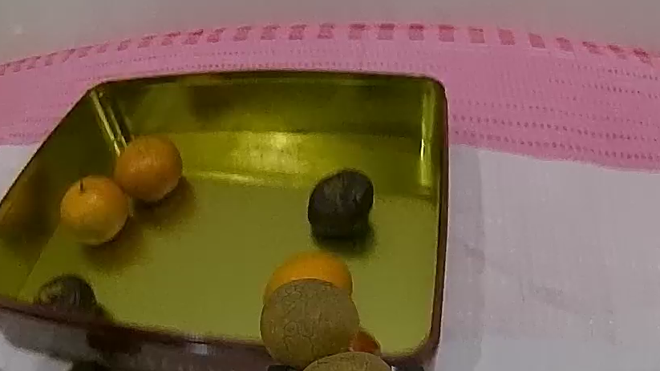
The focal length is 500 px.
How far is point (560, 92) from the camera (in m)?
0.33
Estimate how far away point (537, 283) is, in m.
0.23
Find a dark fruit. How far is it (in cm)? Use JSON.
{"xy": [341, 201], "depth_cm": 24.6}
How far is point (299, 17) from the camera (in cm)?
40.4
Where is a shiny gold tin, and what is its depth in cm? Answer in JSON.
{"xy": [176, 284], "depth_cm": 24.9}
